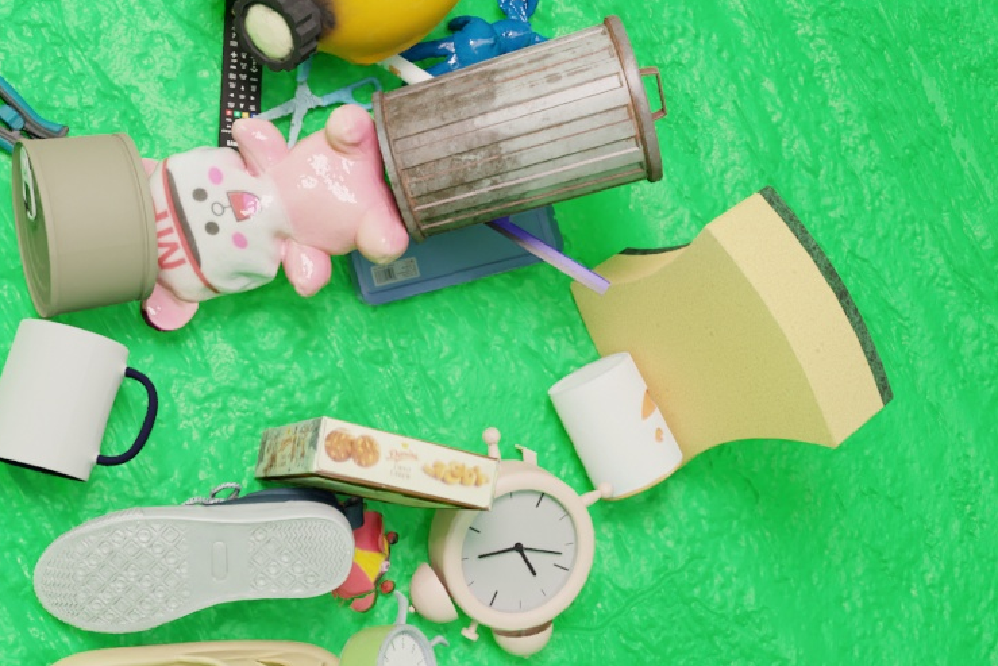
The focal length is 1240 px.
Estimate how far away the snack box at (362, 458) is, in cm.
94.3
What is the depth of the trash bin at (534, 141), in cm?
94.5
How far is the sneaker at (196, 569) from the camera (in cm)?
90.9
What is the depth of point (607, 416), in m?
1.04
